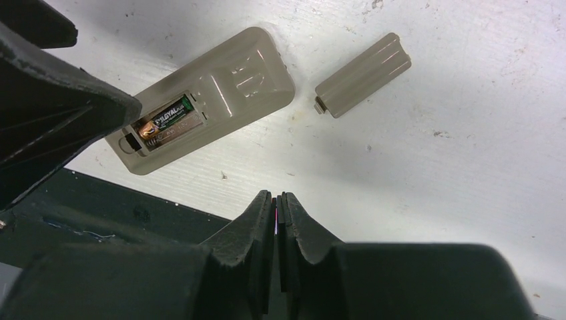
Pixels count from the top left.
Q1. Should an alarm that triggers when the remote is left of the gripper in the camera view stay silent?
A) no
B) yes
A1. A

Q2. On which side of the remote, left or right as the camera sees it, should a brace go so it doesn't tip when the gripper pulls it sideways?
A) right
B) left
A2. A

